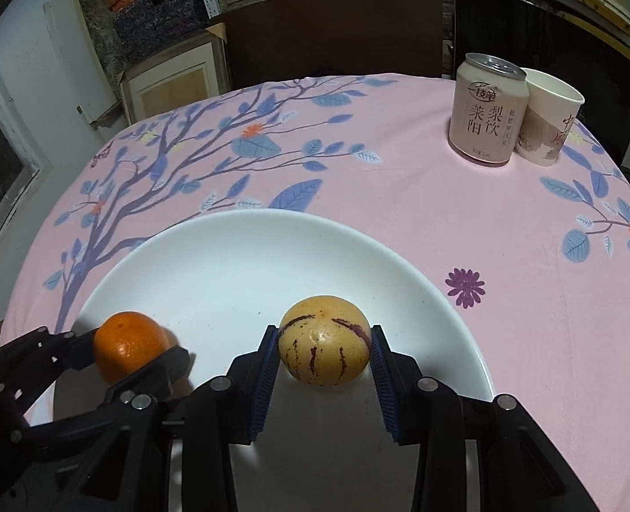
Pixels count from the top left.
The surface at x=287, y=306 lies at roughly 15 centimeters from the camera.
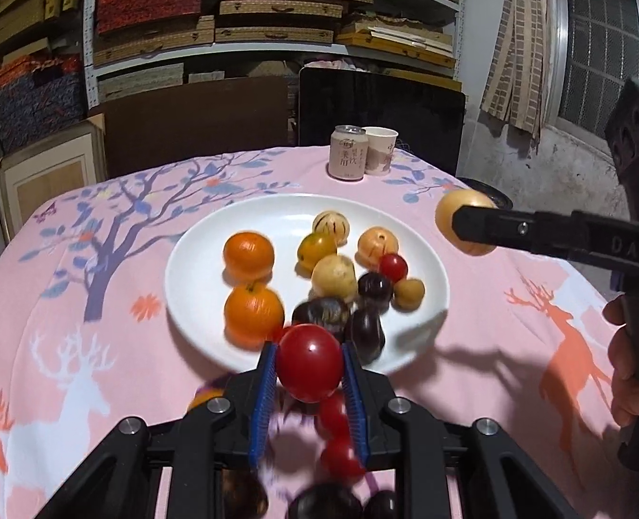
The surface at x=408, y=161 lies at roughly 61 centimeters from the camera.
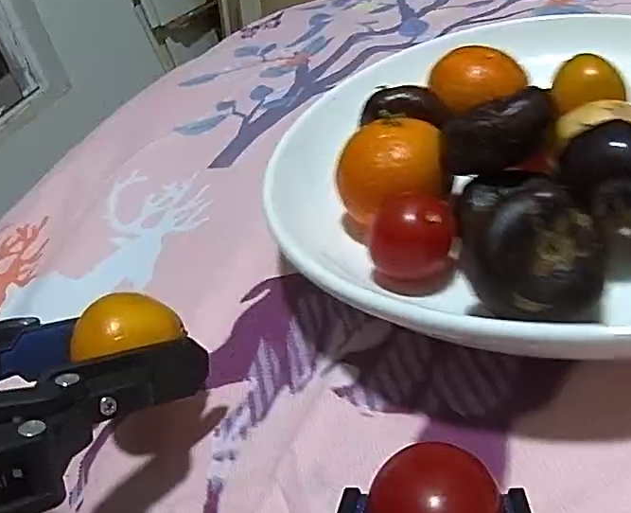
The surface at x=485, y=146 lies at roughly 18 centimeters from the camera.
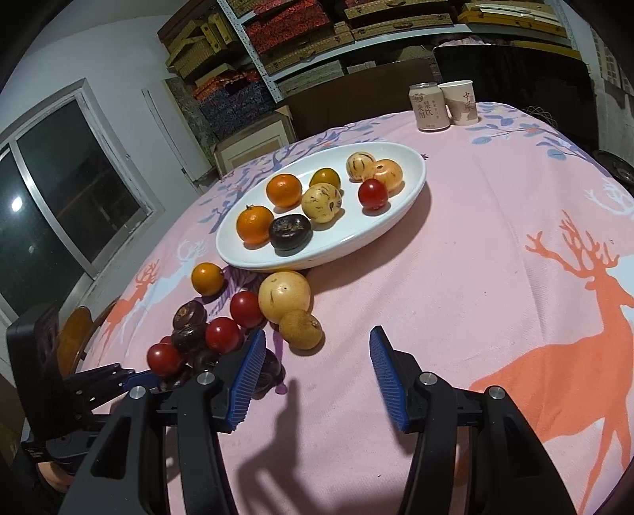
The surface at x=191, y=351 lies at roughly 18 centimeters from the camera.
